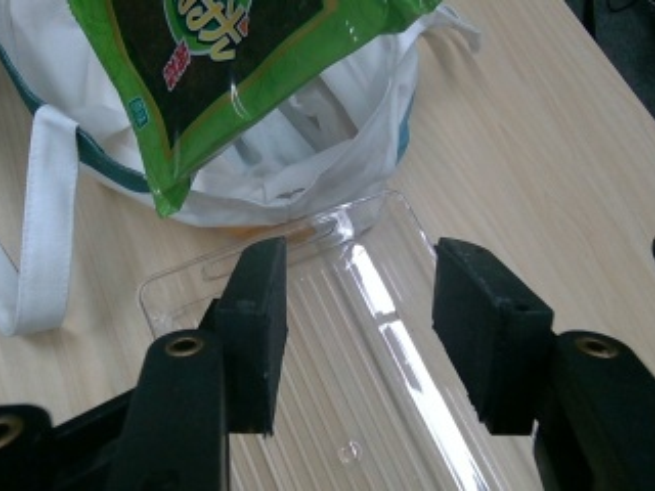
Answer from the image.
- the point at (590, 230)-the point at (547, 322) closer to camera: the point at (547, 322)
- distance from camera to the point at (138, 23): 17.4 cm
- the point at (594, 459) distance from viewpoint: 5.3 cm
- closest to lens, the point at (404, 291) or the point at (531, 346): the point at (531, 346)
